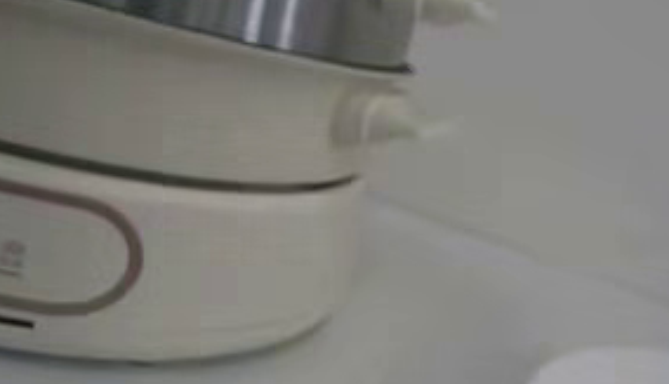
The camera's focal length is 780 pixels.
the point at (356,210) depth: 43 cm
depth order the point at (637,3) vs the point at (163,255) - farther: The point at (637,3)
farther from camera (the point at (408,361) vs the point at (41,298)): The point at (408,361)
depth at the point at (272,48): 32 cm
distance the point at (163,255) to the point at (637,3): 48 cm
